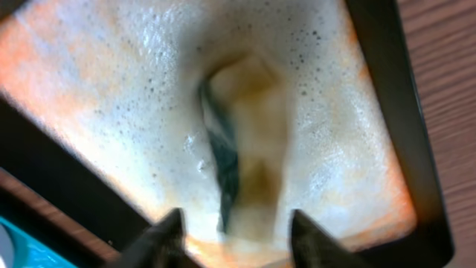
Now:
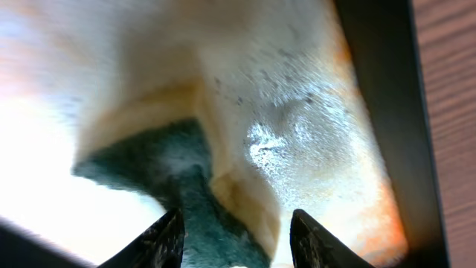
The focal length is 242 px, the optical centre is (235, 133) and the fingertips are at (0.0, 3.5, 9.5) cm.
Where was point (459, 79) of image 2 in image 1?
[455, 58]
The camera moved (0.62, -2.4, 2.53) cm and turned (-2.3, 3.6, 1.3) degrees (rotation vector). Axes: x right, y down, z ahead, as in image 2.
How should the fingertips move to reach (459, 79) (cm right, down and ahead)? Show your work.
Match in image 1: (455, 58)
Lens distortion: small
Without the rotation = (455, 58) rotated by (2.3, -3.6, -1.3) degrees = (430, 47)
Disparity in y = 47 − 79 = -32 px
Pixels from centre = 47 − 133 = -86 px
Depth = (focal length × move down − pixels from centre × move ahead) / disparity = (242 × (-2.4) − (-86) × 2.53) / (-32) = (-580.8 − (-217.58)) / (-32) = -363.22 / (-32) = 11.4 cm
Right of the camera = (x − centre x) × depth / focal length = (459 − 235) × 11.4 / 242 = 10.6 cm
Down from the camera = (y − centre y) × depth / focal length = (79 − 133) × 11.4 / 242 = -2.5 cm
Offset = (right, down, depth) − fingertips = (10.6, -2.5, 11.4) − (0.0, 3.5, 9.5) = (10.6, -6.0, 1.9) cm
Would closing now pinch that exact spot? no
